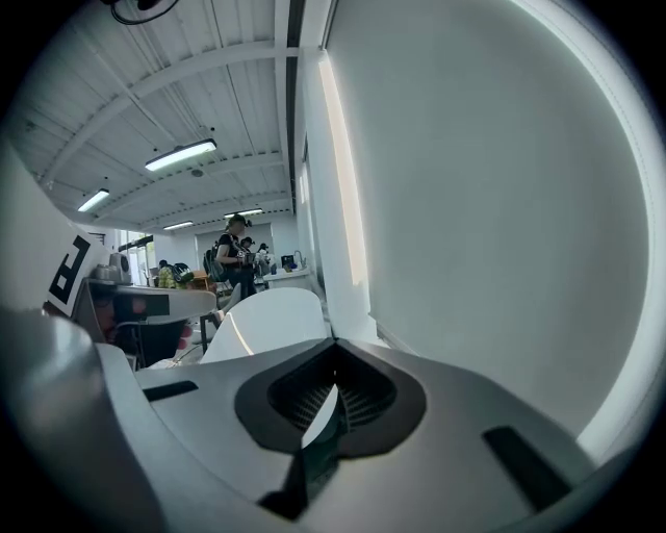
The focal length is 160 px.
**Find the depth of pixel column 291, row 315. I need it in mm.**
around 1003 mm

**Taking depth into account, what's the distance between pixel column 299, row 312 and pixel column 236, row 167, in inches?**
around 111 in

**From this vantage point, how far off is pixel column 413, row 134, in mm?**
around 296 mm

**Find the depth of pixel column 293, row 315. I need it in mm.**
around 1000 mm

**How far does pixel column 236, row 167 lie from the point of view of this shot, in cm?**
around 229 cm

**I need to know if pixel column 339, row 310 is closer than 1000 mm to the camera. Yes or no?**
yes

